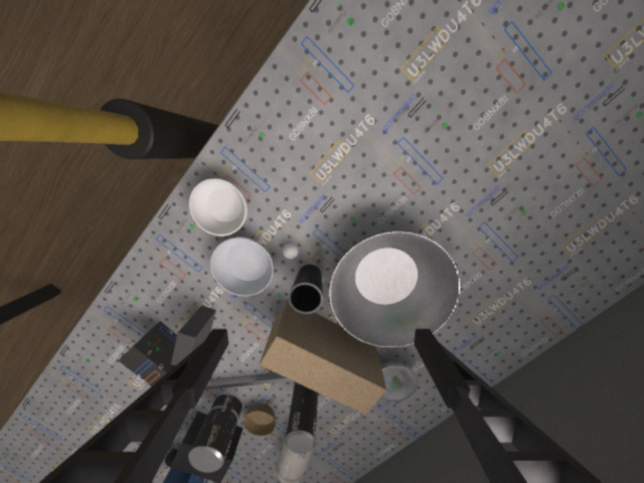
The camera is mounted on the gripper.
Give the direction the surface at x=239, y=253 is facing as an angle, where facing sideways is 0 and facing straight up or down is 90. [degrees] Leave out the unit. 90
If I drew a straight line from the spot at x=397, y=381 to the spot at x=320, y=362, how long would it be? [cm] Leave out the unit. 23.5
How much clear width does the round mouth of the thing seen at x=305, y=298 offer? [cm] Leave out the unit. 5.0
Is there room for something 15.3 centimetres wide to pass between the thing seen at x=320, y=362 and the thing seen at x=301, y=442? no
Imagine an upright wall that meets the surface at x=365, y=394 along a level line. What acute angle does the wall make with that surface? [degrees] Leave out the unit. 90
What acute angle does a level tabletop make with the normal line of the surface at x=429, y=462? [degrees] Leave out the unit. 0
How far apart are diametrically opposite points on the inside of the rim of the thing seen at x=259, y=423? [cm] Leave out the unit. 7.1
